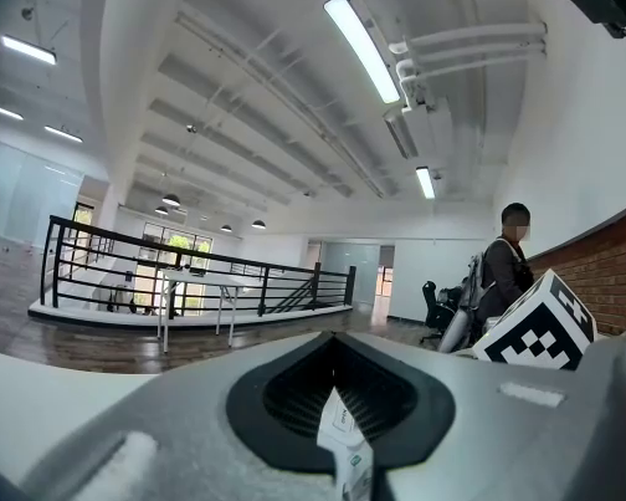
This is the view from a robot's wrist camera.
**Question:** Looking at this photo, what's the depth of the surface at [172, 136]? Give it in feet. Format: JSON
**Answer:** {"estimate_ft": 11.6}

**Question:** Find the distance between the surface at [399, 235] and the camera. Give it in feet. Format: JSON
**Answer:** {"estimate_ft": 14.7}

**Question:** Work out how far the surface at [355, 182] is from the surface at [358, 206]. Give it in feet. Format: JSON
**Answer:** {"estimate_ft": 2.9}

**Question:** Distance of the surface at [222, 162] from the lens? Give it in feet. Format: JSON
**Answer:** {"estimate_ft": 15.3}

**Question:** Depth estimate for the surface at [355, 182], please. Give it in feet. Format: JSON
**Answer:** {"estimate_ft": 15.1}

**Question:** Camera distance of the surface at [404, 209]? Give it in feet. Format: JSON
**Answer:** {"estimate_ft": 14.9}

